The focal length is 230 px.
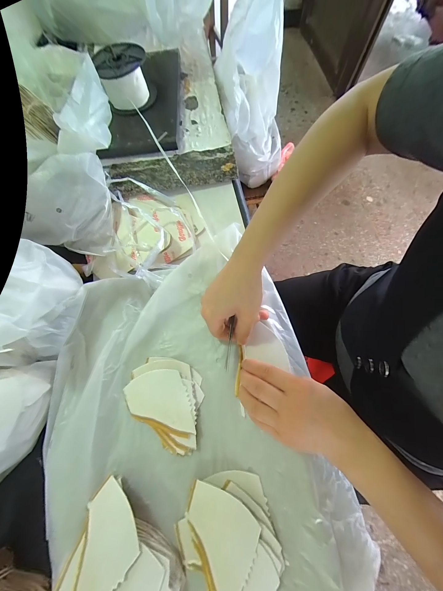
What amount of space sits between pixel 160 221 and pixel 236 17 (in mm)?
523

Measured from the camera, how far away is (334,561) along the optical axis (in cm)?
23.2

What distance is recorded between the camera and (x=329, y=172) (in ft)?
0.811

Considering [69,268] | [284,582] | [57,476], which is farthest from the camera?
[69,268]

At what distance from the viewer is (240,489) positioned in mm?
254

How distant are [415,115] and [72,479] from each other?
0.502 meters

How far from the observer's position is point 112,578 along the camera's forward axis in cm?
21.4

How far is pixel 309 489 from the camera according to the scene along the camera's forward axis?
252 mm

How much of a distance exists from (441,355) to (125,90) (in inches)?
22.44

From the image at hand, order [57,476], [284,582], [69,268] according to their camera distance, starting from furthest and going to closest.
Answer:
[69,268] → [57,476] → [284,582]

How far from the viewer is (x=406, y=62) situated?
20.7 centimetres

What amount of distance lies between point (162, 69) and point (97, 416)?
63.2 cm

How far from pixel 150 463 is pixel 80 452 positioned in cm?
8.3

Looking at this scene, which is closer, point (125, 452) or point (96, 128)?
point (125, 452)

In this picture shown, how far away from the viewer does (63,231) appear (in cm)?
34.4

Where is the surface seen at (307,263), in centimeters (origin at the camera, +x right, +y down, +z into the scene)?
(43.7, -16.4, 117.8)

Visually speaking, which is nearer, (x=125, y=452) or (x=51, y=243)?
(x=125, y=452)

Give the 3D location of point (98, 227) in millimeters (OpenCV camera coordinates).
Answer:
(-188, -105, 354)

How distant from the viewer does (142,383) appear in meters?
0.286

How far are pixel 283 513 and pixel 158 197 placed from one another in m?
0.465

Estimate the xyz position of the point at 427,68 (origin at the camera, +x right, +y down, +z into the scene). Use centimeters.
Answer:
(17.2, -19.0, 19.3)

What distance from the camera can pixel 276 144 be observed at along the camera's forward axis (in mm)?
649

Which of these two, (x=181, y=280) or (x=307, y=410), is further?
(x=181, y=280)
